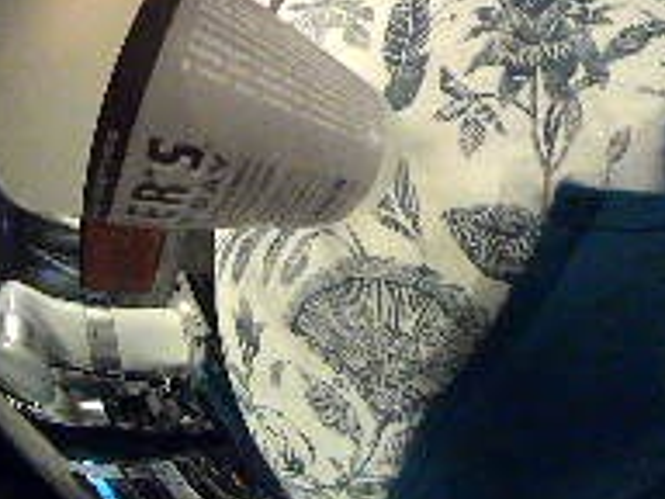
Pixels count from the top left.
The direct distance between the surface at x=535, y=147 and the surface at x=195, y=313 works out to 18 inches.
The surface at x=535, y=147 has a depth from the camera of 3 inches.
Checking the surface at x=483, y=112 against the surface at x=396, y=278, the one with less depth is the surface at x=483, y=112.
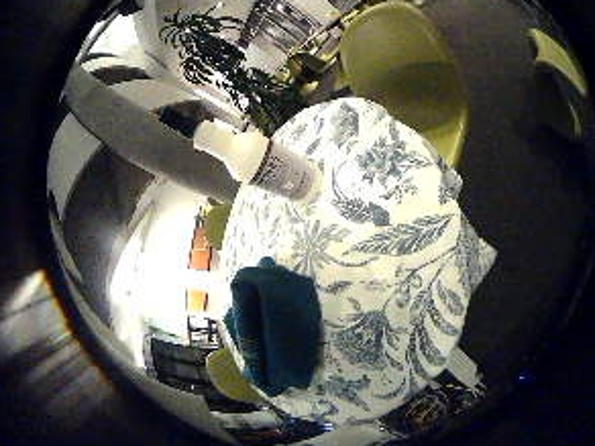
The direct distance between the surface at x=367, y=90 and the surface at x=329, y=190 works out to 20 inches.
The surface at x=365, y=151 has a depth from the camera of 8 inches.
Checking the surface at x=371, y=304 against the surface at x=329, y=190, the one with less depth is the surface at x=371, y=304.
